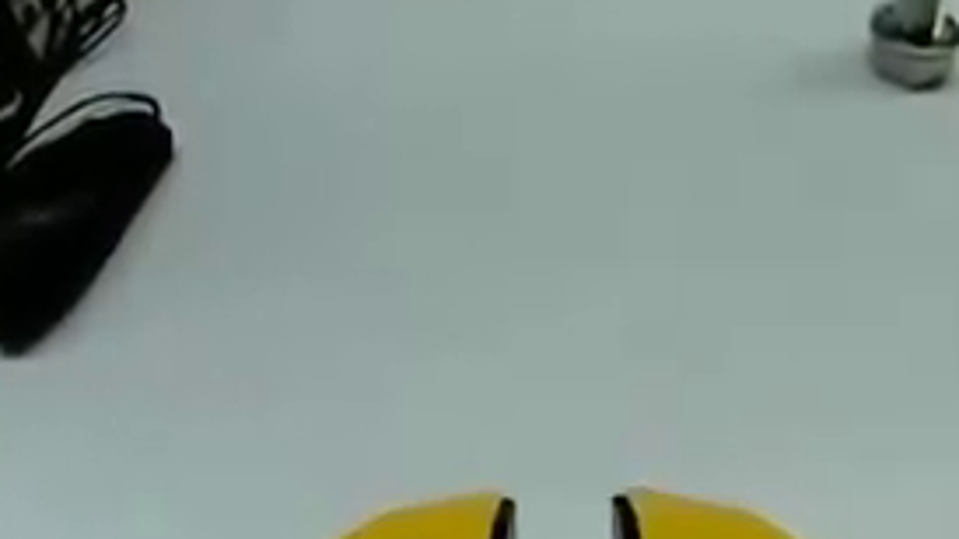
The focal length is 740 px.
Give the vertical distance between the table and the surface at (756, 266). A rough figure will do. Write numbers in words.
Zero centimetres

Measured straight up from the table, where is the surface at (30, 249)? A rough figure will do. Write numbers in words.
Two centimetres

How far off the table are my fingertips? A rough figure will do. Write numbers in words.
Five centimetres

